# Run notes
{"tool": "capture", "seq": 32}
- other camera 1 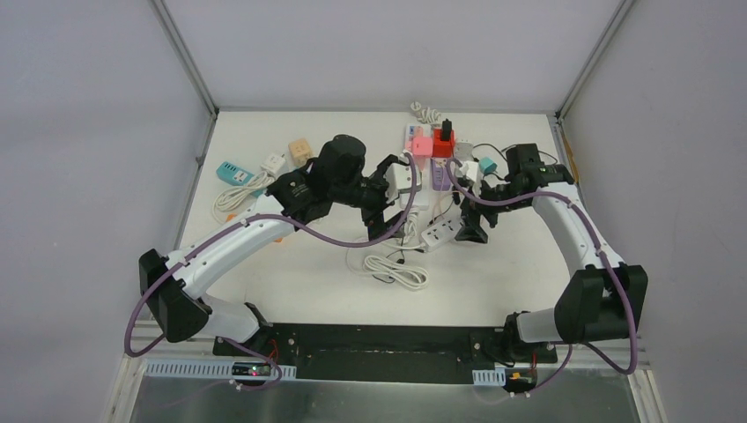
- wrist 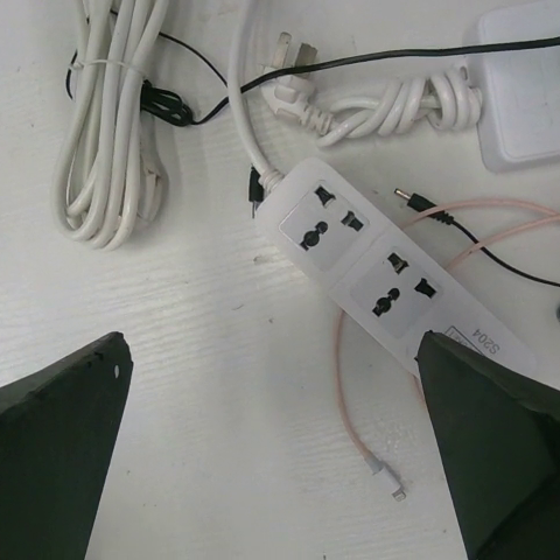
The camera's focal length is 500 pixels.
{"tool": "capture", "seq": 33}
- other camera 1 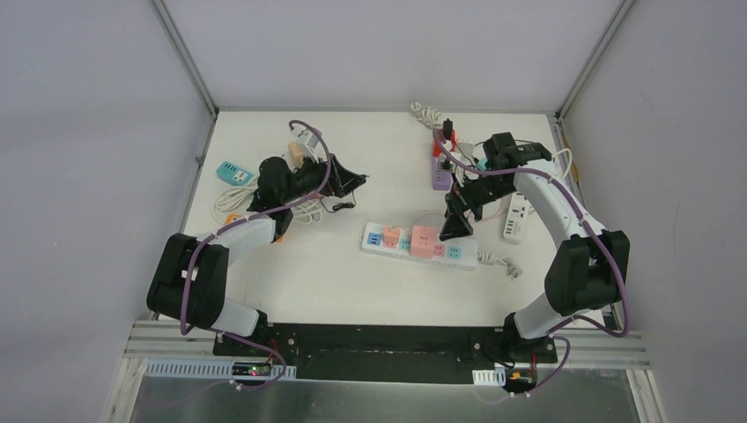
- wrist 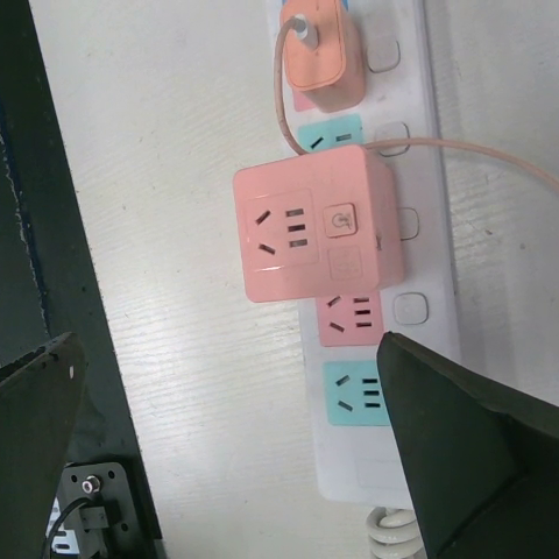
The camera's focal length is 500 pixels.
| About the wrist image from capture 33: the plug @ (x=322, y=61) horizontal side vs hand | right |
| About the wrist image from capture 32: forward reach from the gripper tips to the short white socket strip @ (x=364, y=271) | 8.2 cm |
